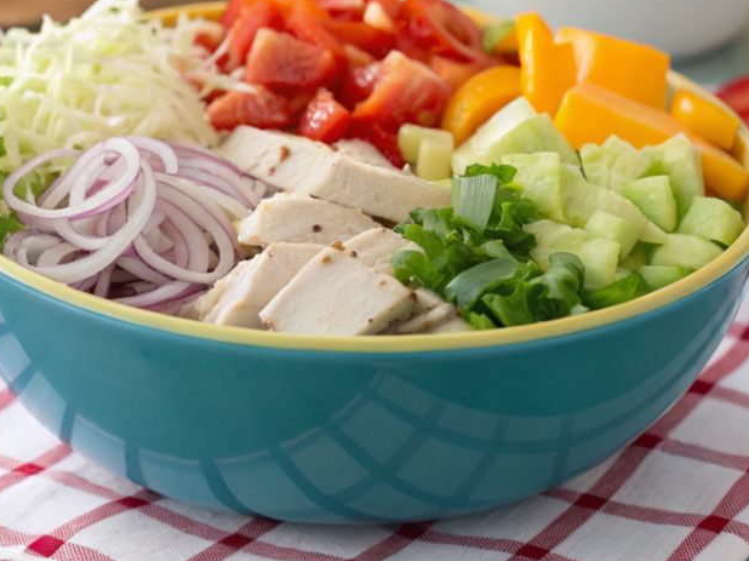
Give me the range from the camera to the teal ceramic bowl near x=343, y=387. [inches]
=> 17.8 in.
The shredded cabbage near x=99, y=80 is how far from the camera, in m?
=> 0.574 m.
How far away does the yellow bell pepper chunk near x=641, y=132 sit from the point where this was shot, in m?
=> 0.548 m.
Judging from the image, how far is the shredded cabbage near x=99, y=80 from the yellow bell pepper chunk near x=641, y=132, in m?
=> 0.170 m.
